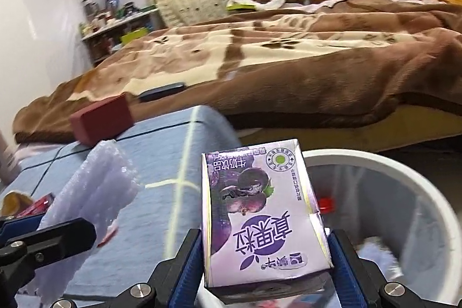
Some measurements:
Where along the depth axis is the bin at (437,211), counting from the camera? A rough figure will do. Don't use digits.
Two hundred twenty-two millimetres.

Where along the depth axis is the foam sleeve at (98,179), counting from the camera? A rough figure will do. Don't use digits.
One hundred twenty-six millimetres.

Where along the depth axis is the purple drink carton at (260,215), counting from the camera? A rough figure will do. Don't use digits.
One hundred fifteen millimetres.

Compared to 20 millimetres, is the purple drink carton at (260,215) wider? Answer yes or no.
Yes.

